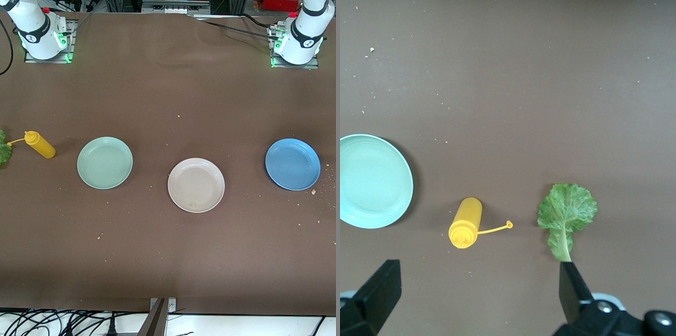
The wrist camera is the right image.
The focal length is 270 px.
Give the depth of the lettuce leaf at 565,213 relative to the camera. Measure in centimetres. ~56.1 centimetres
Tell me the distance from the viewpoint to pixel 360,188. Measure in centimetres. ~56.5 centimetres
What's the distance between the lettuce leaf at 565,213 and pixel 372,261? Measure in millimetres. ~443 millimetres
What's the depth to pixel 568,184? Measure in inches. ~22.2 inches
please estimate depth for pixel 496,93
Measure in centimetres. ~53.3 centimetres
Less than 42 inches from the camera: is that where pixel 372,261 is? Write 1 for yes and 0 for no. 1
